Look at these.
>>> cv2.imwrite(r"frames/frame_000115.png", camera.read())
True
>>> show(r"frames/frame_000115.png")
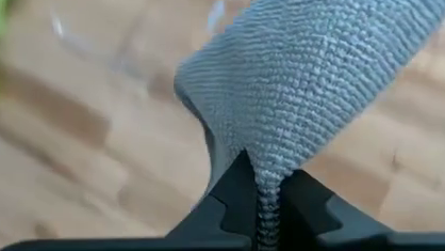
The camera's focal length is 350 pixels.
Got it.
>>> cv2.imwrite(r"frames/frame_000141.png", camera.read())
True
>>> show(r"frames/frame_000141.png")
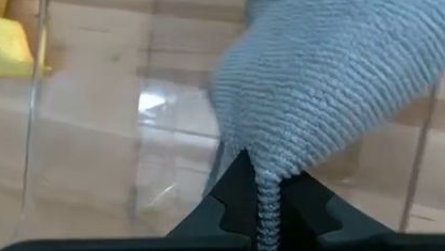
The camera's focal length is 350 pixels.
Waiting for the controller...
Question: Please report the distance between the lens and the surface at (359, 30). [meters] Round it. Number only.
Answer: 0.10

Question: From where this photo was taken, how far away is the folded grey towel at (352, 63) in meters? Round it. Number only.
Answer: 0.09

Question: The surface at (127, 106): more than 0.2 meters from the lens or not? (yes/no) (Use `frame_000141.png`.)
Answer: Yes.

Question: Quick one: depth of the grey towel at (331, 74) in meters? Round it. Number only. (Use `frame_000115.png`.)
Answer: 0.09

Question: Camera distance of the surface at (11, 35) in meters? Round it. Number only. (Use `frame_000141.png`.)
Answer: 0.24

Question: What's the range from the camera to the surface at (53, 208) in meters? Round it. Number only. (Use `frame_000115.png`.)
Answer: 0.41

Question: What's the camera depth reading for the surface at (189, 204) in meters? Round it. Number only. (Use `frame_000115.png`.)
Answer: 0.38

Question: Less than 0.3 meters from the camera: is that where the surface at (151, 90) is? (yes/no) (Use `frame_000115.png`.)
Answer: No.

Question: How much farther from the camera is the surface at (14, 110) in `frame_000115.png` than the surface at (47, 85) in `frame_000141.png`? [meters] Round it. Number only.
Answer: 0.18

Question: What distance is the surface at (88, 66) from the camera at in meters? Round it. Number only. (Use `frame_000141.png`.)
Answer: 0.25

